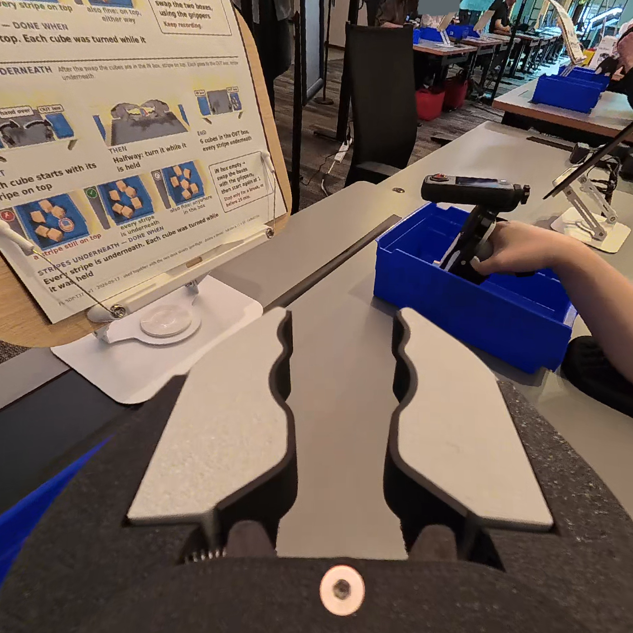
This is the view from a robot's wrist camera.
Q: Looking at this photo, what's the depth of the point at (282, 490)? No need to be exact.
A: 7 cm.
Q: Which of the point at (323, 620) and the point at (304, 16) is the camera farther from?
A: The point at (304, 16).
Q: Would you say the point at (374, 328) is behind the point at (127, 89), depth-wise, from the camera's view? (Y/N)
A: Y.
